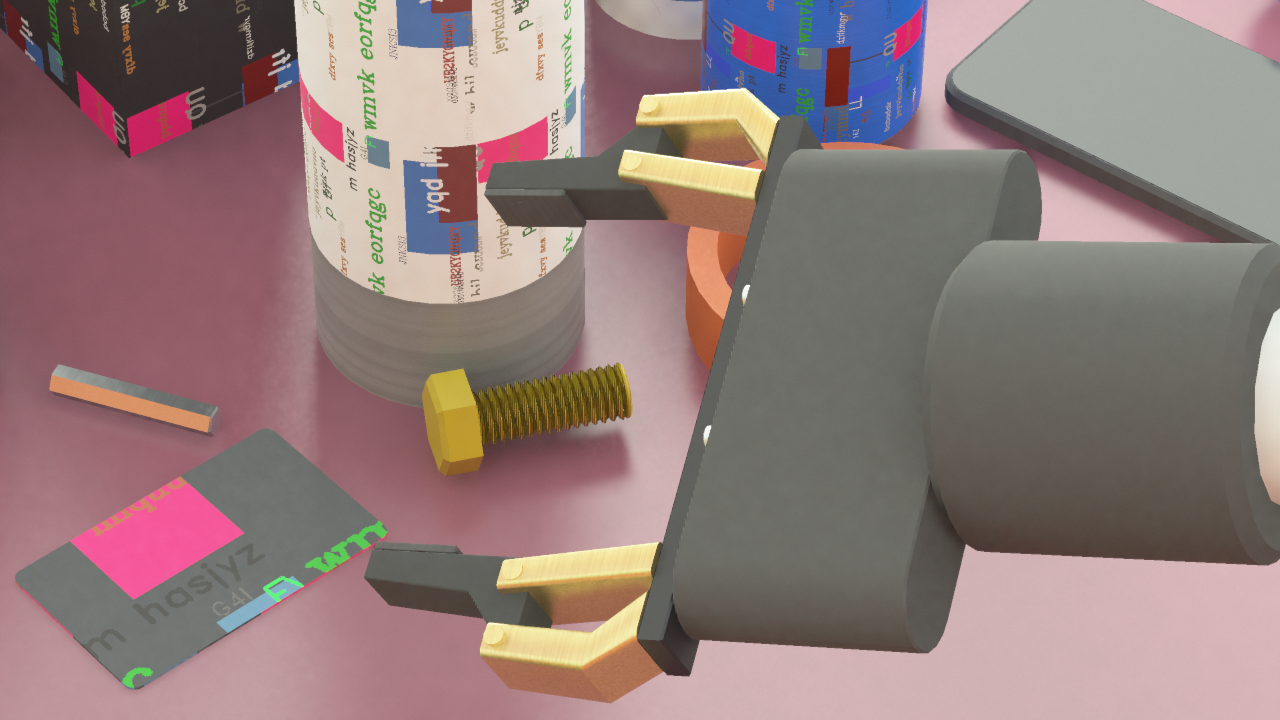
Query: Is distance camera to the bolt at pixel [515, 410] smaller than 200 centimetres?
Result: Yes
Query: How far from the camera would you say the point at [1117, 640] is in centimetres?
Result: 105.6 centimetres
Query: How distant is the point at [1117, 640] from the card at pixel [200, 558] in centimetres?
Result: 24.3 centimetres
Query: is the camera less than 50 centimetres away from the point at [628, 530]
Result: No
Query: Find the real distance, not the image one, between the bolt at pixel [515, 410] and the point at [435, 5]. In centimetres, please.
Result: 12.8 centimetres
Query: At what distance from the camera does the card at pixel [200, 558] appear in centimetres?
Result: 107.4 centimetres
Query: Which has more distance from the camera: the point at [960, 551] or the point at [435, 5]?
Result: The point at [435, 5]
